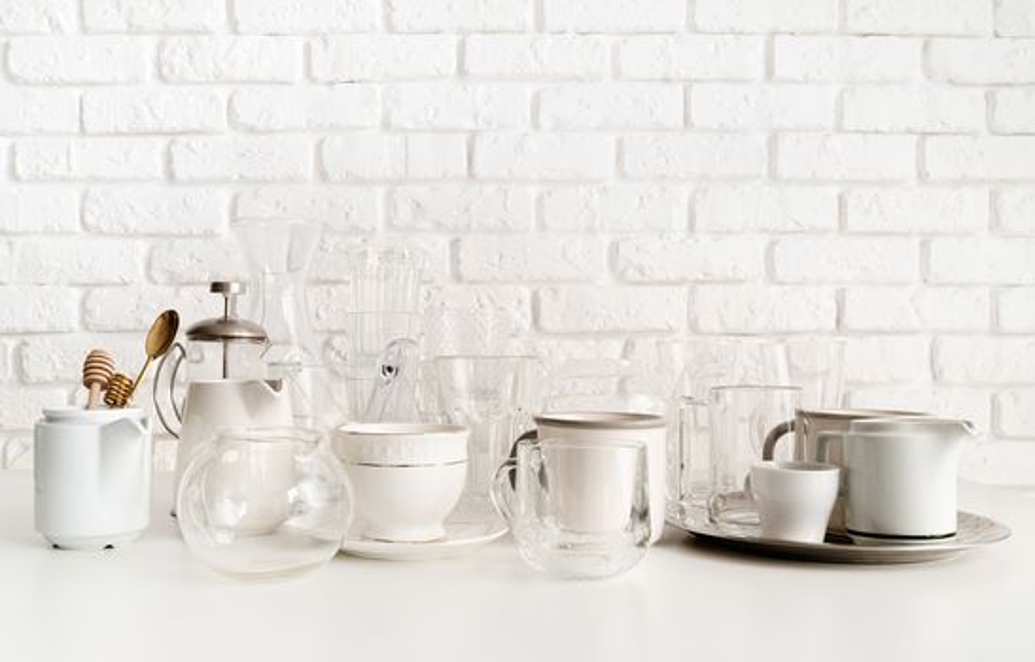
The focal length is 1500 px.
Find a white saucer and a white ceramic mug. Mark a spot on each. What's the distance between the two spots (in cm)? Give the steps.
White saucer: at (428, 549), depth: about 124.5 cm
White ceramic mug: at (617, 434), depth: about 127.0 cm
Difference across the image: about 18.5 cm
Depth difference = 127.0 - 124.5 = 2.5 cm
Distance = sqrt(difference across the image^2 + depth difference^2) = sqrt(18.5^2 + 2.5^2) = 18.7 cm
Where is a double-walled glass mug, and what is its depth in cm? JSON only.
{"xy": [576, 505], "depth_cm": 123.8}
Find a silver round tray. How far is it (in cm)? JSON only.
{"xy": [848, 547], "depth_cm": 123.0}
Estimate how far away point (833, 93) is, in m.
1.81
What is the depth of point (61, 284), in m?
1.79
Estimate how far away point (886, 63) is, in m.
1.81
